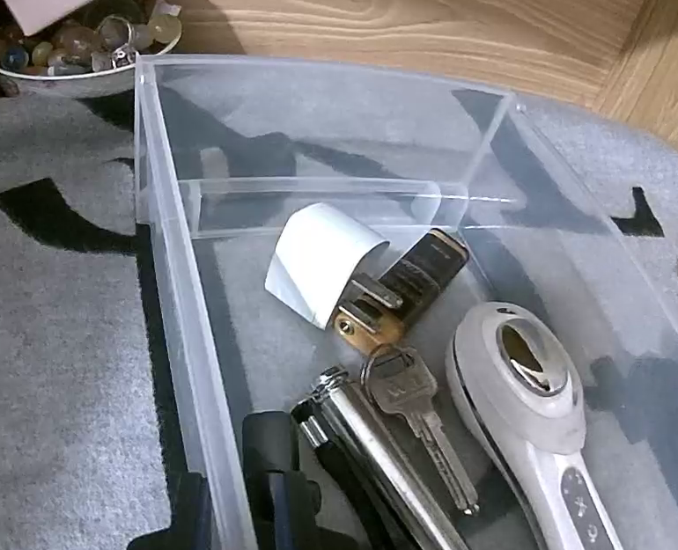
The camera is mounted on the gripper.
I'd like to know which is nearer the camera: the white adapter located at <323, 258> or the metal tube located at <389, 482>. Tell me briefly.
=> The metal tube sits closer.
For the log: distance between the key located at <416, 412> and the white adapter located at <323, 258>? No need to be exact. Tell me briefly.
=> About 60 millimetres, straight-line.
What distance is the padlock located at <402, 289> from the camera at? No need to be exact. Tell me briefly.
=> Somewhere near 209 millimetres.
